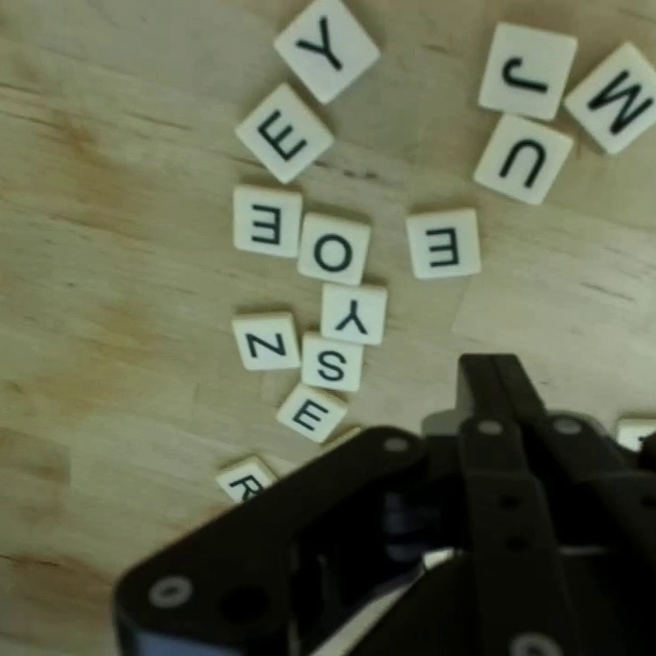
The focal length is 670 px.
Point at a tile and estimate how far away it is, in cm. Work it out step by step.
Position in the image: (620, 101)
Edges: (594, 70), (647, 129)
Size in pixels = √((647 − 594)² + (129 − 70)²) = 79 px
True size ≈ 1.9 cm
Depth = focal length × true size ÷ size in pixels = 670 × 1.9 ÷ 79 = 16.1 cm
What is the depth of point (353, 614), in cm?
11.3
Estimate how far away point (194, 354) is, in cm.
21.6
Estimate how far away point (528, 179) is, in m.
0.168
